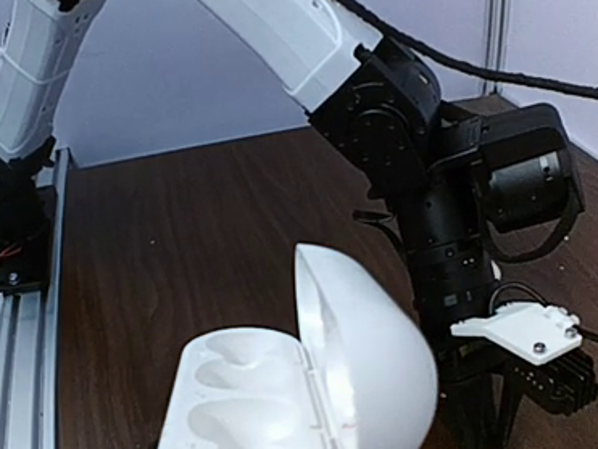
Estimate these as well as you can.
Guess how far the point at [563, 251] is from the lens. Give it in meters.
Approximately 0.539 meters.
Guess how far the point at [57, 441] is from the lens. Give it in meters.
Approximately 0.370 meters.
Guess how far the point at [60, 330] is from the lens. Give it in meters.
Approximately 0.465 meters.
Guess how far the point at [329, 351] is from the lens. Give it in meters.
Approximately 0.085 meters.
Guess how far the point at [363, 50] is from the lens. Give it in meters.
Approximately 0.292 meters.
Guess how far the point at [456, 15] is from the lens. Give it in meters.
Approximately 0.848 meters.
